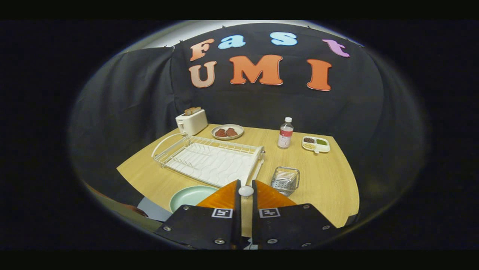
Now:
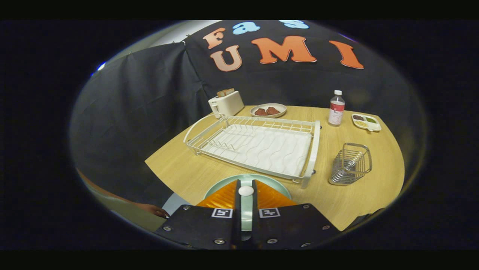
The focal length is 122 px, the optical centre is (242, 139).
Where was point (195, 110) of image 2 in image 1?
[164, 123]
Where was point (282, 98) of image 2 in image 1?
[244, 119]
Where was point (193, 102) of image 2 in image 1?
[163, 114]
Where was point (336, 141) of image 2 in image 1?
[280, 162]
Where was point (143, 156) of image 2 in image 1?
[114, 163]
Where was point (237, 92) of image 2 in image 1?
[203, 111]
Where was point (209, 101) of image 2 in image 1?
[176, 118]
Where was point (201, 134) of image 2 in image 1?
[167, 150]
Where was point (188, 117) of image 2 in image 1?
[156, 130]
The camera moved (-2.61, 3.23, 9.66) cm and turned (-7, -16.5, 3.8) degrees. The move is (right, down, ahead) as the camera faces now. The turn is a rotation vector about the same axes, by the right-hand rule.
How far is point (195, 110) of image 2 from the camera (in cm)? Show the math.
In image 1: (164, 123)
Lens distortion: too large to triangulate
Estimated depth ≈ 108.7 cm
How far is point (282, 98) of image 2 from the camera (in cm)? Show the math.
In image 1: (244, 119)
Lens distortion: too large to triangulate
Estimated depth ≈ 75.9 cm
